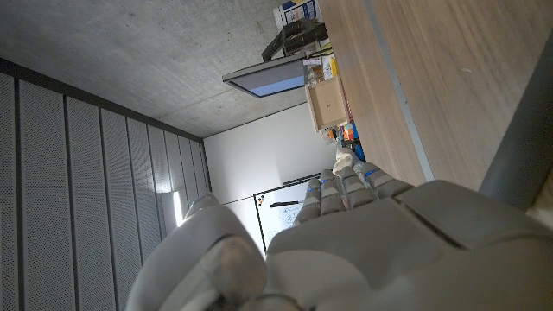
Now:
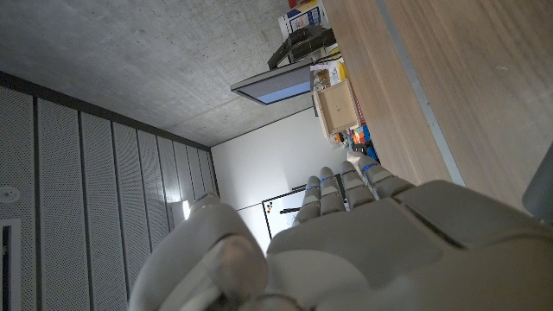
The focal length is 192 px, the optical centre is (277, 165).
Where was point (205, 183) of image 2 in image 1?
[197, 175]
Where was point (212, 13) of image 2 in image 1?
[206, 0]
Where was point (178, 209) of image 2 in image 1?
[168, 200]
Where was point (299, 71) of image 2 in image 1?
[292, 64]
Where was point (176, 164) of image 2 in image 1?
[167, 155]
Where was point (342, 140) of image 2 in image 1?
[335, 136]
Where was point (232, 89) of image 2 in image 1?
[224, 80]
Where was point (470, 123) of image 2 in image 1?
[440, 123]
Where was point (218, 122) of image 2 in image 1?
[211, 113]
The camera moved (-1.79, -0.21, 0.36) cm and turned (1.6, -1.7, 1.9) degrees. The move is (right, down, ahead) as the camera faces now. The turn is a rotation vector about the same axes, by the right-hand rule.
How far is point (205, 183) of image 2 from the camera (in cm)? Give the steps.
In image 1: (197, 175)
Lens distortion: small
With the camera's turn undone = (197, 175) rotated by (-1.6, 1.7, -1.9) degrees = (204, 183)
Disparity in x = 204 - 205 = -1 px, too small to triangulate
Depth ≈ 233.1 cm
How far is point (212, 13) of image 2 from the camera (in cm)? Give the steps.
In image 1: (206, 0)
Lens distortion: small, but non-square pixels can throw off triangulation
Depth ≈ 100.9 cm
